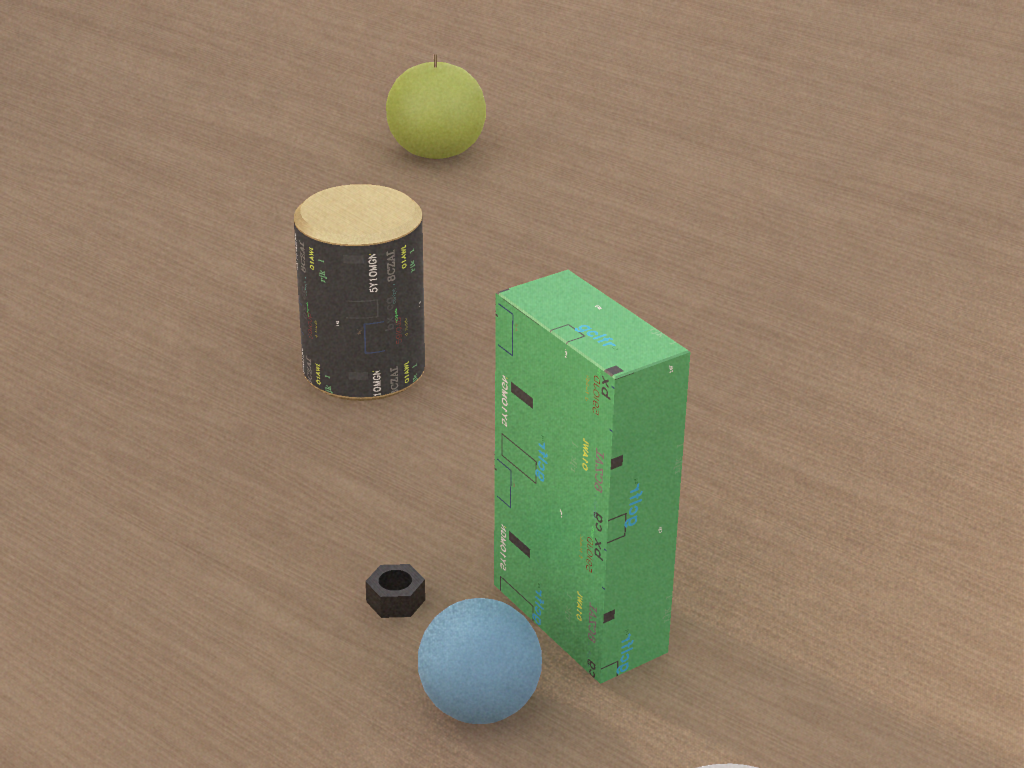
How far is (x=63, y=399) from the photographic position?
1.04 metres

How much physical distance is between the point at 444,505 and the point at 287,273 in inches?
11.31

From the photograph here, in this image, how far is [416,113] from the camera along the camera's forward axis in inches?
50.90

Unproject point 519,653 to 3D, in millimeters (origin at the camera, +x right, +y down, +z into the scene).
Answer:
(3, 120, 782)

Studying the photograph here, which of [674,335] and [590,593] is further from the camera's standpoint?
[674,335]

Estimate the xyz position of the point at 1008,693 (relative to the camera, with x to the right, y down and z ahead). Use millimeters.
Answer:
(234, 146, 830)

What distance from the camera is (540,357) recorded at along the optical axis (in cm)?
78.9

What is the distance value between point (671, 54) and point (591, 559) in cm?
81.6

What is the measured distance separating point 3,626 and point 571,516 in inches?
11.36

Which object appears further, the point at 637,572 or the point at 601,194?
the point at 601,194

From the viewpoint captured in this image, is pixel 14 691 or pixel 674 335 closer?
pixel 14 691

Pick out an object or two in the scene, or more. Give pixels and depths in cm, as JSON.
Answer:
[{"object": "can", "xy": [360, 291], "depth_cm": 100.0}, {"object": "box", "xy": [587, 470], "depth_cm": 78.3}]

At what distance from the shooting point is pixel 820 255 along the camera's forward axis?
1208mm

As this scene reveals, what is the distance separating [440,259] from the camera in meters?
1.20

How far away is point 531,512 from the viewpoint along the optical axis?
83.8 centimetres

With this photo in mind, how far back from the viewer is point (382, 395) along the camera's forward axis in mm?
1039

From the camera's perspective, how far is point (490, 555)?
3.006 ft

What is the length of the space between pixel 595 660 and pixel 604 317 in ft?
0.54
